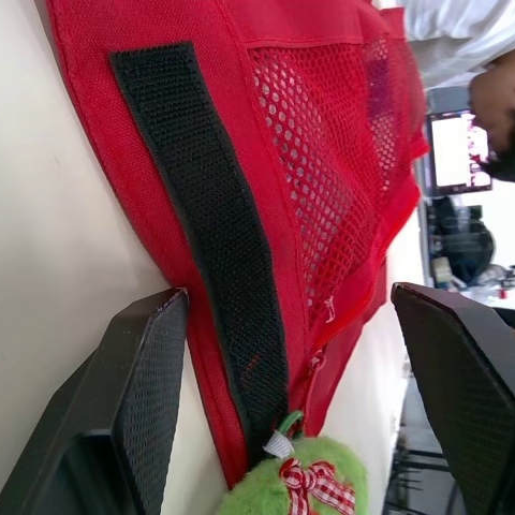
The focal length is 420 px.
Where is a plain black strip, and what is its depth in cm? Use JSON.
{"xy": [210, 247], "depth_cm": 10.5}
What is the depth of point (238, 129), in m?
0.113
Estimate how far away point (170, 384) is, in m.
0.088
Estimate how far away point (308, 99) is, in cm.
14.1
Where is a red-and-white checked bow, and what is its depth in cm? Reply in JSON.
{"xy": [317, 484], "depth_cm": 10.6}
